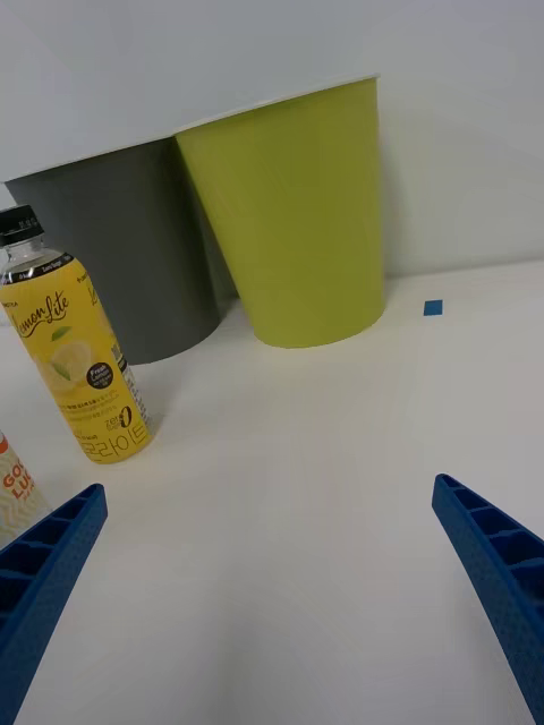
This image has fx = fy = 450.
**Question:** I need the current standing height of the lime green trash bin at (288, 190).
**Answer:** 8.7 inches

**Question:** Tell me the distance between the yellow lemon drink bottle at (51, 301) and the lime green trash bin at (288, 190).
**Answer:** 8.4 inches

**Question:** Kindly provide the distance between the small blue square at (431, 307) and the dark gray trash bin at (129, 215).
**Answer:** 13.0 inches

